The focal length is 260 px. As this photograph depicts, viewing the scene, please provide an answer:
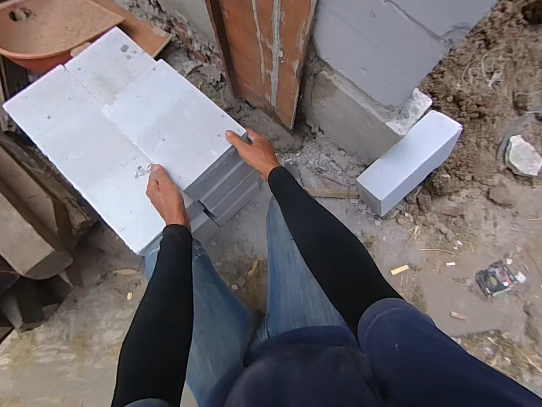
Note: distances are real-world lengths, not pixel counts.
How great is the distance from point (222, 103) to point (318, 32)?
1.812 ft

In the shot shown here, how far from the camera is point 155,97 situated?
59.8 centimetres

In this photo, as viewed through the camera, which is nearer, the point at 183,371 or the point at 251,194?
the point at 183,371

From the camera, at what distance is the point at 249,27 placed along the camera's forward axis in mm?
629

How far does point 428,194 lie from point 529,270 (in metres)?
0.362

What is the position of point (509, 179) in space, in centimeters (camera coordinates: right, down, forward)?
(78.5, -7.9, 85.2)

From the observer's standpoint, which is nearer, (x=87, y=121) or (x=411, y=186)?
(x=87, y=121)

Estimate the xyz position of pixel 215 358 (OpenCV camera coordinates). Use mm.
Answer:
(-110, 307, 515)

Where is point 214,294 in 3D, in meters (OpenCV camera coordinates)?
(-0.124, 0.199, 0.567)

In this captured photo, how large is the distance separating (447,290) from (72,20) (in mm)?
1631

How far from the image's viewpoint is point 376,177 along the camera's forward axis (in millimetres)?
717

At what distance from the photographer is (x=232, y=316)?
1.820 ft

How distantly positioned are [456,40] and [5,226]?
2.985 ft

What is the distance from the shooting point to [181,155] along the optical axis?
0.564 metres

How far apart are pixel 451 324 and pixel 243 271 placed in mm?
654

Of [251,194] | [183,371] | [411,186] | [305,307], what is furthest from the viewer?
[251,194]

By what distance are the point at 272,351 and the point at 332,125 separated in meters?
0.613

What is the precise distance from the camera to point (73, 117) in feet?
2.243

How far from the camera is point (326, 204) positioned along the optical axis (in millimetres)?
900

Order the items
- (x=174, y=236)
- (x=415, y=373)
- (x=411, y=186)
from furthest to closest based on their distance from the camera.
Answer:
(x=411, y=186) > (x=174, y=236) > (x=415, y=373)

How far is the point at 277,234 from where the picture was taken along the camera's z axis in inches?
24.57

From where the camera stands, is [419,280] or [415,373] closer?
[415,373]

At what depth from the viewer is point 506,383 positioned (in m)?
0.208
